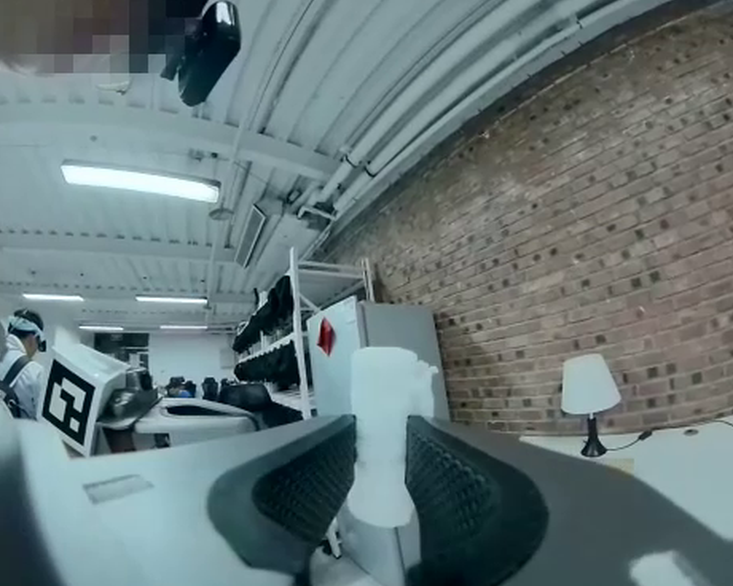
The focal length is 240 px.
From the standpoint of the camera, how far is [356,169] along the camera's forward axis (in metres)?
1.672

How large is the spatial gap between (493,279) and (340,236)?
66.50 inches

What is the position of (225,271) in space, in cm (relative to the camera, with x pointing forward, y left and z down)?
(365.8, 229.4, -35.6)

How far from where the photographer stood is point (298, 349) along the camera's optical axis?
1384 mm

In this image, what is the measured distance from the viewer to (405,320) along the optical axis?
119.2cm

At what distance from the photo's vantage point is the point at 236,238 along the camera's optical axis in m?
3.020

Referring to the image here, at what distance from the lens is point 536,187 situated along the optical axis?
93.4 centimetres

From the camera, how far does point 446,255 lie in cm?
136.1

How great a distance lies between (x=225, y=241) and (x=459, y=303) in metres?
3.119

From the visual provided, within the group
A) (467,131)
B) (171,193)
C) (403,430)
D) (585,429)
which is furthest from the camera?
(171,193)

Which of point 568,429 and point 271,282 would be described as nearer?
point 568,429

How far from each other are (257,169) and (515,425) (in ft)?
8.642

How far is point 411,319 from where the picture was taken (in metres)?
1.223

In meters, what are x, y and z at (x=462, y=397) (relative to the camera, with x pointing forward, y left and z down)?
(1.209, -0.530, 0.580)

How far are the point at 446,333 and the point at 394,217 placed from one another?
951 millimetres

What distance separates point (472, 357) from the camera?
1188 millimetres

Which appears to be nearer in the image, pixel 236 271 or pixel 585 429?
pixel 585 429

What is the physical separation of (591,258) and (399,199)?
1.316m

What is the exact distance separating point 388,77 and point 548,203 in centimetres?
128.4

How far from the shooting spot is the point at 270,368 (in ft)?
5.226

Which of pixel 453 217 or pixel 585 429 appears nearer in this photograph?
pixel 585 429

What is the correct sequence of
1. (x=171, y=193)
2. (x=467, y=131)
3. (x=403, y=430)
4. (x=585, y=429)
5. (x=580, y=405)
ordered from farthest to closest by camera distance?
1. (x=171, y=193)
2. (x=467, y=131)
3. (x=585, y=429)
4. (x=580, y=405)
5. (x=403, y=430)

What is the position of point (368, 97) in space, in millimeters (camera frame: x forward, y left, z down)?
(1430, 2, -1362)
